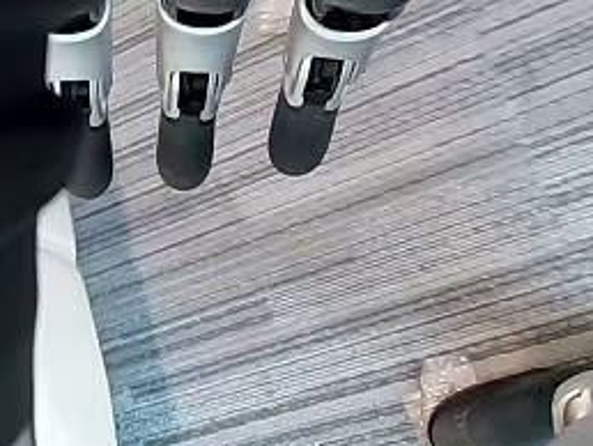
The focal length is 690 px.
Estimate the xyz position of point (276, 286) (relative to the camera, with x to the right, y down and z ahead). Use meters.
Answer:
(-0.018, 0.056, 0.616)

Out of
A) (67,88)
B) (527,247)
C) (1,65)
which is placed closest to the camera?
(1,65)

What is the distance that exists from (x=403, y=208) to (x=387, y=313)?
88 mm

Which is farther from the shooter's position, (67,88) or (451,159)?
(451,159)

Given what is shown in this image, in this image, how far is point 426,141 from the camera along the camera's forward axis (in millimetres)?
613

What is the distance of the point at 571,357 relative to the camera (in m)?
0.568

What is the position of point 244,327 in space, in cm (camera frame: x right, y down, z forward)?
(-4.6, 9.3, 61.5)

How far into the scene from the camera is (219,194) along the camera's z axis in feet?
2.103

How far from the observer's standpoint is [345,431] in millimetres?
587

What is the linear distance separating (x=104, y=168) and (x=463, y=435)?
46.1cm

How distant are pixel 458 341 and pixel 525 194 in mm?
125

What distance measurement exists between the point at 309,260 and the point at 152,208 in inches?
6.19

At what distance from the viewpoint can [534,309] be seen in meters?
0.578

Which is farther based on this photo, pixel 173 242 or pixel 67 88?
pixel 173 242

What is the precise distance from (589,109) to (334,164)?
0.192 m

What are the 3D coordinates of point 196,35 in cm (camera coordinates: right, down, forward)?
(-2.0, -3.7, 14.0)

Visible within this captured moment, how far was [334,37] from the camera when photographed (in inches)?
5.49

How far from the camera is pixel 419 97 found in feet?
2.034

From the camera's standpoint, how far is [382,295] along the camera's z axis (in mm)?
600

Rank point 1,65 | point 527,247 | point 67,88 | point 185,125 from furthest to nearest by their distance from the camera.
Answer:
point 527,247, point 185,125, point 67,88, point 1,65

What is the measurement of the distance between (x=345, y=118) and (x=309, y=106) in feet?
1.548

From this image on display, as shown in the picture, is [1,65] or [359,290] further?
[359,290]

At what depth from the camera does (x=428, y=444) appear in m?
0.576
